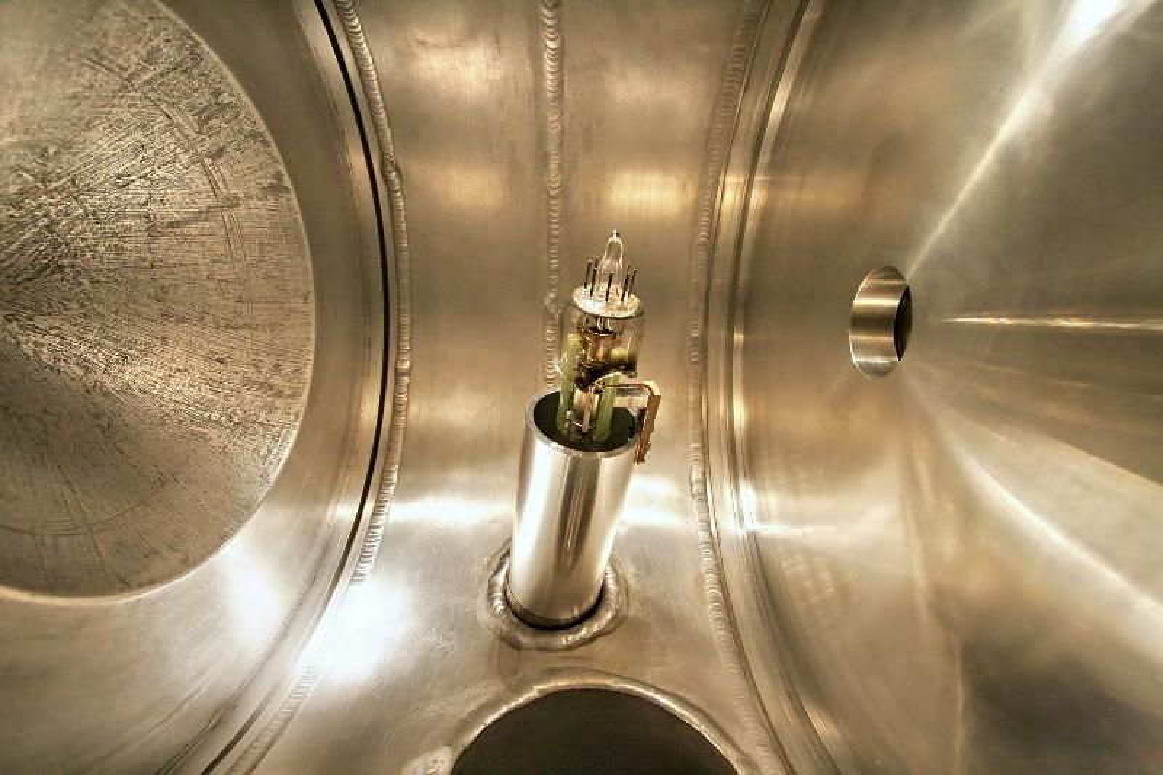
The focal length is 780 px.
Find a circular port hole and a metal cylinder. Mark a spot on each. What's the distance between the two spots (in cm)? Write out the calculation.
Circular port hole: at (880, 322), depth ≈ 28.1 cm
Metal cylinder: at (566, 515), depth ≈ 27.9 cm
Offset in the image plane ≈ 13.3 cm
Depth offset = 28.1 - 27.9 = 0.2 cm
Distance = √(offset in the image plane² + depth offset²) = √(13.3² + 0.2²) = 13.3 cm
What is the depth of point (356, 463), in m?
0.359
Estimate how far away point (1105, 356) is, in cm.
19.3
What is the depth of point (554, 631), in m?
0.315
